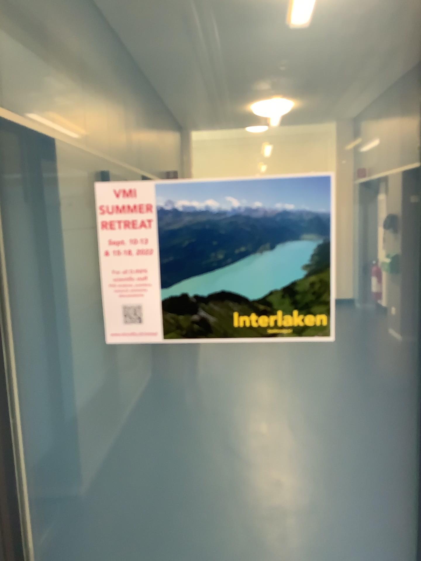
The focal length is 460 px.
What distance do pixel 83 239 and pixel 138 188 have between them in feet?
7.50

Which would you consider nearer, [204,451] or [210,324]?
[210,324]

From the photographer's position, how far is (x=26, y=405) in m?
2.74

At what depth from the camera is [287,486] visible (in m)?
2.78

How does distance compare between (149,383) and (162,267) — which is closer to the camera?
(162,267)

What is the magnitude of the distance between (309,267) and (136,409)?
342 cm

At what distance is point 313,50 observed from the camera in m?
4.32

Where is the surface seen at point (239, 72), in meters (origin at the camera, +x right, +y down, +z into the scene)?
(0.31, -2.13, 4.88)

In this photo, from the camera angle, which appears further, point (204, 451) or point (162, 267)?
point (204, 451)

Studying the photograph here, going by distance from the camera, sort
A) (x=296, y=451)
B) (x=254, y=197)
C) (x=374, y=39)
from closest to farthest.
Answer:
(x=254, y=197) < (x=296, y=451) < (x=374, y=39)

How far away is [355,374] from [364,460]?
5.05 ft

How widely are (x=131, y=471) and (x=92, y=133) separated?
7.35ft

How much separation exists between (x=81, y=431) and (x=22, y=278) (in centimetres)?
98

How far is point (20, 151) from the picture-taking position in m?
2.52

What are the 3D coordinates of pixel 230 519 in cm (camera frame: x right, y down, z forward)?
(11, 132, 250)

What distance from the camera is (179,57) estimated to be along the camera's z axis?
14.2 feet

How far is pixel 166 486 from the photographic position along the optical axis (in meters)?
2.82

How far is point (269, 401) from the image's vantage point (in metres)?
4.03

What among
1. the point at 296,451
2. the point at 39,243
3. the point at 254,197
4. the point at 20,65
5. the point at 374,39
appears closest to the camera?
the point at 254,197

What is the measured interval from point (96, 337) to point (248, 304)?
2396mm

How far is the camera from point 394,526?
7.89 feet

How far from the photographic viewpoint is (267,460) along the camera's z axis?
3.08 meters

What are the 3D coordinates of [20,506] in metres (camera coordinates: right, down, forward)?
(-0.38, 0.46, 0.92)
